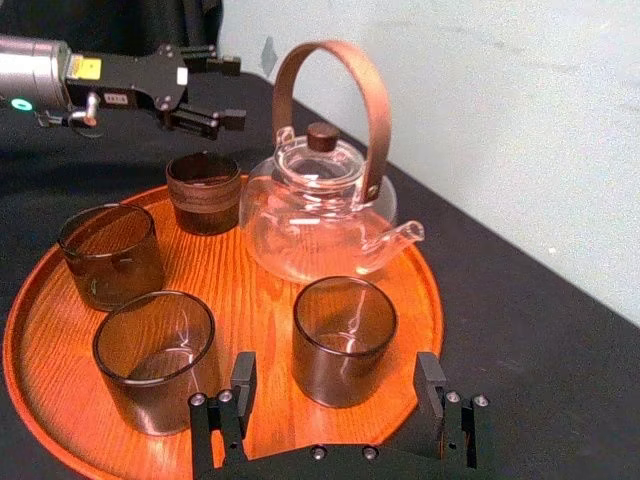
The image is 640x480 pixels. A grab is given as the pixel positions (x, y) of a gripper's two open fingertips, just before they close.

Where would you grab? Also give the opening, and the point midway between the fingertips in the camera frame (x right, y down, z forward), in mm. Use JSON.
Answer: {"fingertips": [[276, 329], [405, 355]], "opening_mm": 87, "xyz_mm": [12, 64, 261]}

